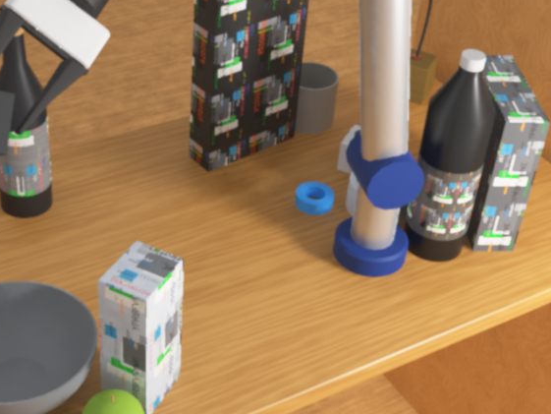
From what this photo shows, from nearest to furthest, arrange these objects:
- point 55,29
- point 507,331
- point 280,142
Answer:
point 55,29
point 280,142
point 507,331

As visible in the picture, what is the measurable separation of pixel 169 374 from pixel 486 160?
53.8 cm

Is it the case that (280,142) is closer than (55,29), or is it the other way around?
(55,29)

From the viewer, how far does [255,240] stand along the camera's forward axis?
1.435 m

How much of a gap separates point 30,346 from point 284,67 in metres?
0.594

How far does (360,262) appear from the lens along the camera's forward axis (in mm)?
1376

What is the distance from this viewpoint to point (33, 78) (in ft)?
4.358

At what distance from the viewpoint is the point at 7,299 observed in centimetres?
122.1

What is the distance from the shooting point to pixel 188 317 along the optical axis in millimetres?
1301

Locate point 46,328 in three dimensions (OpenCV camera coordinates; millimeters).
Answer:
(-283, 151, 1228)

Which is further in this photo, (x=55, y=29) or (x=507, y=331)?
(x=507, y=331)

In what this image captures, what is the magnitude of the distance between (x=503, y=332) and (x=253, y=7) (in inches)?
33.18

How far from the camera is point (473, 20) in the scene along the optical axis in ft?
5.682

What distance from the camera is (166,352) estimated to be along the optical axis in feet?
3.769

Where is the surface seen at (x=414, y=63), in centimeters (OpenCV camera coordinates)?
(24.3, -25.0, 173.9)

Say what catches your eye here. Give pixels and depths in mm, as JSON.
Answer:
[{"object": "bottle", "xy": [451, 161], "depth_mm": 1325}, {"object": "box", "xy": [507, 157], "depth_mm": 1356}, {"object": "bowl", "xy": [11, 349], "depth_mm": 1220}]

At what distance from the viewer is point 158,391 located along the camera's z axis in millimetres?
1167

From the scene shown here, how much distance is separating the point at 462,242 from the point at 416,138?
30.1 cm
